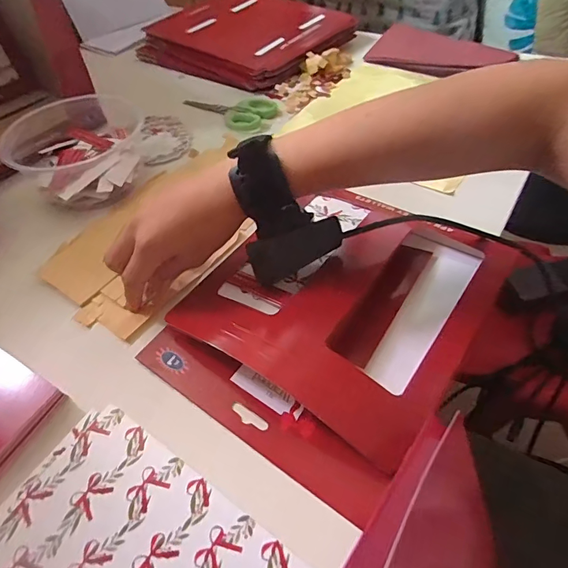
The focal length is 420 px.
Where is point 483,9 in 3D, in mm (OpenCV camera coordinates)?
(562, -774, 1174)

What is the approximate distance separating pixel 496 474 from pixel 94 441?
1.191ft

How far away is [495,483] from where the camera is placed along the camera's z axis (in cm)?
39.4

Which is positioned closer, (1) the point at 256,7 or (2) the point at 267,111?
(2) the point at 267,111

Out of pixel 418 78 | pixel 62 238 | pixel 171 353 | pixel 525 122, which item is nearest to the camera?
pixel 525 122

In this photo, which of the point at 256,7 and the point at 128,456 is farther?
the point at 256,7

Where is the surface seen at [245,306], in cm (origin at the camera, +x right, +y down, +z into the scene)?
(-2.8, 1.6, 30.4)

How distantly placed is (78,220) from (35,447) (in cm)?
21.6

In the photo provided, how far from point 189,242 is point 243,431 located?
137 millimetres

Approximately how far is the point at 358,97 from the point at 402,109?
32.3 cm

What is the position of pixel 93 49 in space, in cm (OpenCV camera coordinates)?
(-31.9, -39.3, 69.8)

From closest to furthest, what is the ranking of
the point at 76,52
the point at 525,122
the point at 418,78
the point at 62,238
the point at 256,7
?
1. the point at 525,122
2. the point at 62,238
3. the point at 76,52
4. the point at 418,78
5. the point at 256,7

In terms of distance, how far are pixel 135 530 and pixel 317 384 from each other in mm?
126

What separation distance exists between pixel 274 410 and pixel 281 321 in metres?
0.060

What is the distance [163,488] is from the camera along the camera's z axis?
0.231 meters

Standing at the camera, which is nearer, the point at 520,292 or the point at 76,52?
the point at 76,52

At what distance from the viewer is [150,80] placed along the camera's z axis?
623mm

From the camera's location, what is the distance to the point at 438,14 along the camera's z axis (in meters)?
1.189

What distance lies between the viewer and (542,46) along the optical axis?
1175mm

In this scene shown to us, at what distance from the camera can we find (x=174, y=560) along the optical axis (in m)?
0.208

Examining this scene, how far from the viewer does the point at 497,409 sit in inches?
21.91

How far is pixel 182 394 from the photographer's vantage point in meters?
0.286

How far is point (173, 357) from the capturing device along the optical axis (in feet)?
0.998
